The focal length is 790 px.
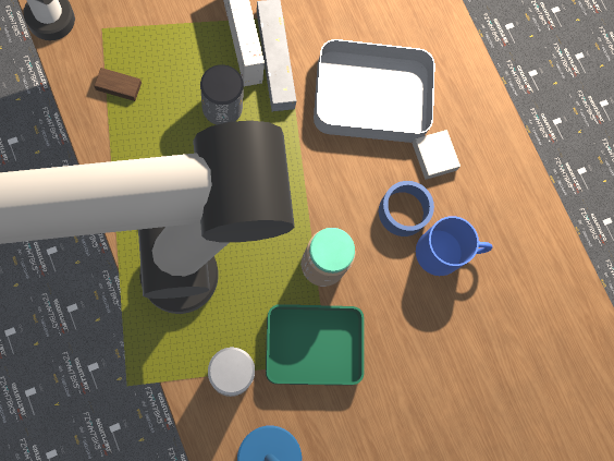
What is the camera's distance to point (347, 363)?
136.5 cm

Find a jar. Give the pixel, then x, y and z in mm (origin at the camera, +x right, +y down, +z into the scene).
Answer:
(328, 256), at (34, 42, 1269)

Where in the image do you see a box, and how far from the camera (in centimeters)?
[242,26], 139.5 centimeters

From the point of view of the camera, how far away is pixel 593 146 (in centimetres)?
222.5

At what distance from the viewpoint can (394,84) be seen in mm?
1495

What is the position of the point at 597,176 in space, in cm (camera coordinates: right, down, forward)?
(81.8, -15.4, 220.5)

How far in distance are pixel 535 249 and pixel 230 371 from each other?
2.007ft

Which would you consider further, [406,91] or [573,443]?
[406,91]

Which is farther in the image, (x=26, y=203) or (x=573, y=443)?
(x=573, y=443)

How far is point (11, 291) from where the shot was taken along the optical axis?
1.979 m

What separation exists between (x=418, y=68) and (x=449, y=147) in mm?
176

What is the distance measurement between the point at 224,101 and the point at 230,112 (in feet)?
0.158

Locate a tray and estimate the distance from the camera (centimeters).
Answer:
(373, 91), 148.7 centimeters

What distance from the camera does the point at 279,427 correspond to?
52.06 inches

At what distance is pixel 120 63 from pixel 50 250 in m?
0.732

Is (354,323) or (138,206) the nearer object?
(138,206)

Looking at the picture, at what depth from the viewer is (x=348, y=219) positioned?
1.429m

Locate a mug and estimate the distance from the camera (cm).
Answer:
(449, 245), 143.1 cm

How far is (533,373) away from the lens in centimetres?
139.7

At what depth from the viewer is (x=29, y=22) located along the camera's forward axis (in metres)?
1.418

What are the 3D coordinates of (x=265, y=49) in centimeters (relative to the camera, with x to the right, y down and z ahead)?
(-7.7, -33.3, 144.4)
